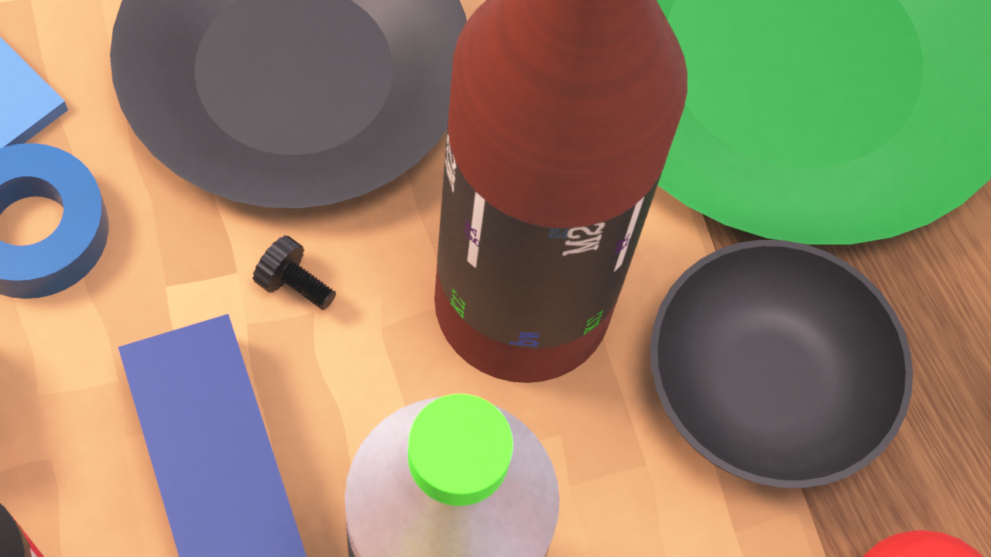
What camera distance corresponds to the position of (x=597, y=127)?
19.17 inches

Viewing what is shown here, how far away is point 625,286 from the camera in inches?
27.18

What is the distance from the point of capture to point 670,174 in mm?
695

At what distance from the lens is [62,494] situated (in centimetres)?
63.8

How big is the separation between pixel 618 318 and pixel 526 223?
161mm

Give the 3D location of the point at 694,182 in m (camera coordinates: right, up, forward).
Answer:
(0.086, 0.041, 0.695)

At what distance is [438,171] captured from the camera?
2.319 ft

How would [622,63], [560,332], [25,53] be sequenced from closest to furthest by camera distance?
[622,63]
[560,332]
[25,53]

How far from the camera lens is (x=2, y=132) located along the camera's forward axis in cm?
69.1

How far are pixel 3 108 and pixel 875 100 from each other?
0.39 meters

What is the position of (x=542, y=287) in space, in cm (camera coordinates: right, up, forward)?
(1.7, -0.3, 57.8)

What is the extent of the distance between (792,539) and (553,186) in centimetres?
22.2

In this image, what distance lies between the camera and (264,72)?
0.72 meters

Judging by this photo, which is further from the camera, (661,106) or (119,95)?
(119,95)

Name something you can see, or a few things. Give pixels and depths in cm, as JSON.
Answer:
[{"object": "plate", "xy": [286, 91], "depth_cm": 71.3}]

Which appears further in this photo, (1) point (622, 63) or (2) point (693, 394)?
(2) point (693, 394)

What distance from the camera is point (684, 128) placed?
2.346 feet

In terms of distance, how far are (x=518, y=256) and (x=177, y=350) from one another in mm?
159
